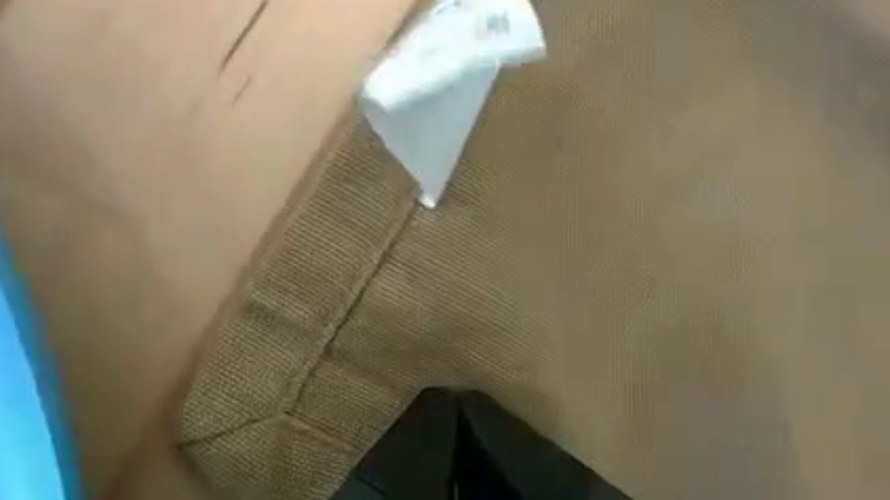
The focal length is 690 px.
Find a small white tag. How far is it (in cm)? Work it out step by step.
Location: (477, 36)
Endpoints: (402, 40), (483, 100)
Apparent span = sqrt((483 - 402)^2 + (100 - 40)^2) = 101 px
Actual span: about 1.6 cm
Depth = focal length * actual span / apparent span = 690 * 1.6 / 101 = 10.9 cm
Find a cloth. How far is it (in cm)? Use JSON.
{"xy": [726, 266], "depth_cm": 11.9}
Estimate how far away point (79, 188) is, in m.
0.097
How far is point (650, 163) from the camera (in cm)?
11.5
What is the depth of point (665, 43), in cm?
11.4
